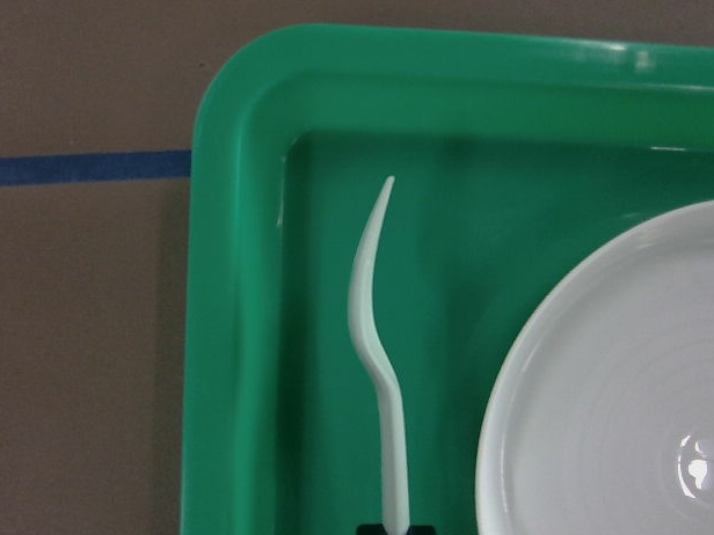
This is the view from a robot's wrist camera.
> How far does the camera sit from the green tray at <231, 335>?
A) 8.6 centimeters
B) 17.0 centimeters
B
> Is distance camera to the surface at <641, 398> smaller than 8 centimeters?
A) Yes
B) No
B
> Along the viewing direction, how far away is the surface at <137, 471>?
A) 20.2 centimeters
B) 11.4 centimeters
A
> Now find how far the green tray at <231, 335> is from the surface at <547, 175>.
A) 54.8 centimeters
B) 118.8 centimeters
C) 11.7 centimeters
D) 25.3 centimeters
C
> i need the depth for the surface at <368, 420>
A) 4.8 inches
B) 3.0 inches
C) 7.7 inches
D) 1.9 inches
C
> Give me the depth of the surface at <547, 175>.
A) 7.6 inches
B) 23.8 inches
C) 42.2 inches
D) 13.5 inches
A
